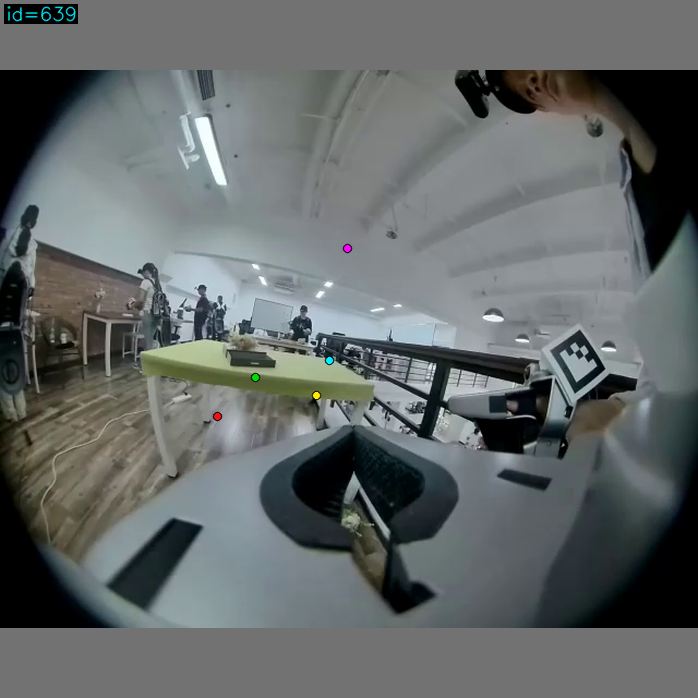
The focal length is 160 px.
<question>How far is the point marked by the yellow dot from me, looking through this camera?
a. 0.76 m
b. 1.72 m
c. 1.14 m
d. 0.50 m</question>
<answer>a</answer>
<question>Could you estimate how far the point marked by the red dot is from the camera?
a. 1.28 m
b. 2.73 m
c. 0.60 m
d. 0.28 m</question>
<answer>a</answer>
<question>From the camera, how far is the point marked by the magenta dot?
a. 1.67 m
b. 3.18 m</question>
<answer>b</answer>
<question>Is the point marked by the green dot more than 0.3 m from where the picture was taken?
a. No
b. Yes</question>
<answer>b</answer>
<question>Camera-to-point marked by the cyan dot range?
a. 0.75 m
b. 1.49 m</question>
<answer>b</answer>
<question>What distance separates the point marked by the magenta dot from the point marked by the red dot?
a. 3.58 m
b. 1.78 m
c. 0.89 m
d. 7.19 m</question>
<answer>a</answer>
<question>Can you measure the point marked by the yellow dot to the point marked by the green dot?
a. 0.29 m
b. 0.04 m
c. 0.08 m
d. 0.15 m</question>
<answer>a</answer>
